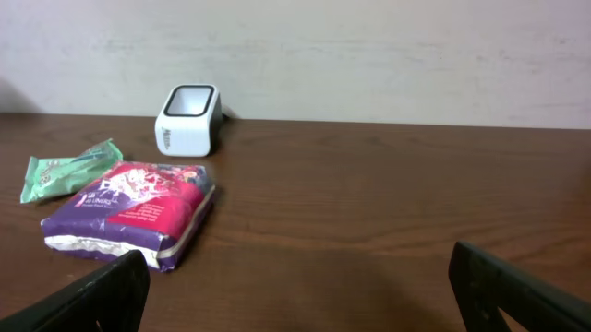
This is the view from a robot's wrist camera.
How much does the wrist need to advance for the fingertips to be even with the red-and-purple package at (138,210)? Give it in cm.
Approx. 17.1 centimeters
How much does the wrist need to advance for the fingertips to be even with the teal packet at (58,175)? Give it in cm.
Approx. 26.8 centimeters
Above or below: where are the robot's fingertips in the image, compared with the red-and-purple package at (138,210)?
Below
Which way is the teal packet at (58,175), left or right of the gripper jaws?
Left
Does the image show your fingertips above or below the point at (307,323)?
Above
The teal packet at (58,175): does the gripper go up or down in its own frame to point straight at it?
Down
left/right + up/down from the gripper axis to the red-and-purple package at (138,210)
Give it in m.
Left: 0.150 meters and down: 0.089 meters
